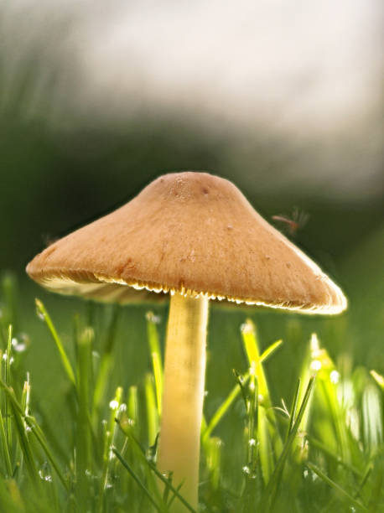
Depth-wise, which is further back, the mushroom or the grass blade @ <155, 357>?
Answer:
the grass blade
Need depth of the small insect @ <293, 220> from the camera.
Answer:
approx. 113 mm
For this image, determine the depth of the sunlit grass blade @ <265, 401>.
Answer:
approx. 104 mm
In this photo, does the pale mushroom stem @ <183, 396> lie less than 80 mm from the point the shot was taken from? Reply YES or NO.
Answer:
NO
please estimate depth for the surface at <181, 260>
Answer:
approx. 91 mm
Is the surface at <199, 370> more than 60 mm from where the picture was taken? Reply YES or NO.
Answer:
YES
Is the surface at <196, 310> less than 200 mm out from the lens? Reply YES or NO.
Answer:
YES
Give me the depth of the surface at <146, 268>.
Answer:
approx. 90 mm
